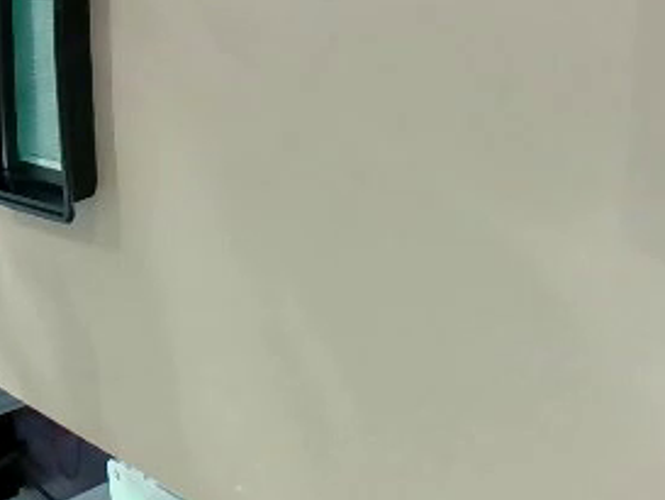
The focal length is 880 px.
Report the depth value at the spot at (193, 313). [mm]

491 mm

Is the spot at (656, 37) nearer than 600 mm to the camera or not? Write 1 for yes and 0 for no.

1

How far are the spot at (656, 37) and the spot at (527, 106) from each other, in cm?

6.0 cm

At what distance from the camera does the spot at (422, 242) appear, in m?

0.376 m

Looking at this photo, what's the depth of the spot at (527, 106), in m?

0.329 m

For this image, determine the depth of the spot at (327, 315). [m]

0.423 m

